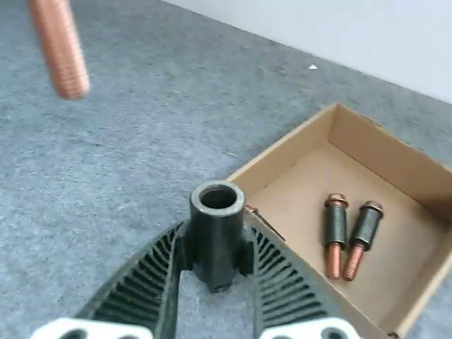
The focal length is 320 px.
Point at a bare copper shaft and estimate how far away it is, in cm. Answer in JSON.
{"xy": [357, 252], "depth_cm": 25.6}
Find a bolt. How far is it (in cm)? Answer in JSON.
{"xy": [371, 211], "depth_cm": 27.3}
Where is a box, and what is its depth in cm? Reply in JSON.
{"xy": [340, 152], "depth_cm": 34.0}
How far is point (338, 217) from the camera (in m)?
0.268
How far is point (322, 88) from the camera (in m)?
0.414
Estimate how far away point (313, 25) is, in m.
0.436
